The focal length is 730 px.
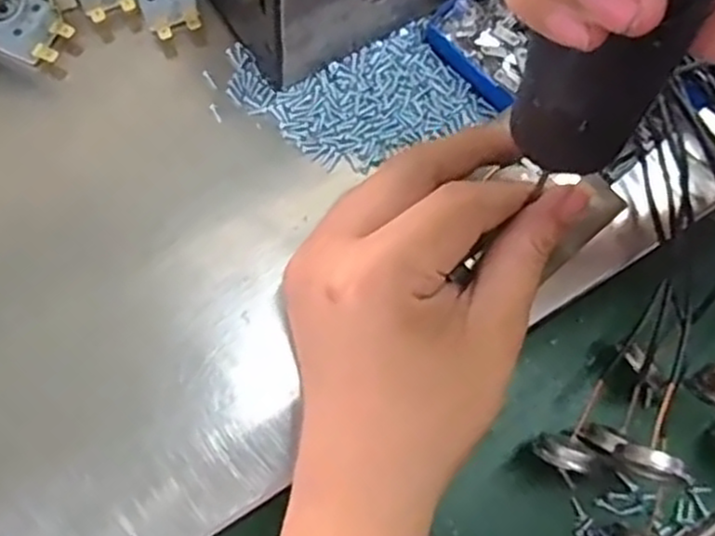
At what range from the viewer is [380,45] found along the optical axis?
0.344 m

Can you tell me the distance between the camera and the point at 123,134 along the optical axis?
1.836 ft

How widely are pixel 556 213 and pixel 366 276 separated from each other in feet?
0.251

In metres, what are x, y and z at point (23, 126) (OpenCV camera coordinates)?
(-0.245, -0.104, 0.508)

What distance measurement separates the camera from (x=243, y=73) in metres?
0.338

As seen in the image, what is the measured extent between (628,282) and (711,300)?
0.034 meters

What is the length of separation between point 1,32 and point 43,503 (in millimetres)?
209

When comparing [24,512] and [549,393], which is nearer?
[24,512]

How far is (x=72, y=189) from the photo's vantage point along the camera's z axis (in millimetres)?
535

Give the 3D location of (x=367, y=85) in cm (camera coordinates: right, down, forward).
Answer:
(0.4, -8.6, 33.9)

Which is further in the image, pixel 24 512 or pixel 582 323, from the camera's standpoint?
pixel 582 323

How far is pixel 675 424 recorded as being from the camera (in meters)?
0.344

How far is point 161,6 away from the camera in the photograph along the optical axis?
0.332 m

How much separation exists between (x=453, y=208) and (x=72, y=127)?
39.9cm

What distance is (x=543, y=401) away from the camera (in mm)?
334

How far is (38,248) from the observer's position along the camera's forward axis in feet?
1.683

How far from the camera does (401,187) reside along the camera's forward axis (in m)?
0.243

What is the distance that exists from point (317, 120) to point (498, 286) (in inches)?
5.13

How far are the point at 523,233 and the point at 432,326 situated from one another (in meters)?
0.047

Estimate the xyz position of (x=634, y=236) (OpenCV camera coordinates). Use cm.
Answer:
(12.5, -1.6, 34.5)
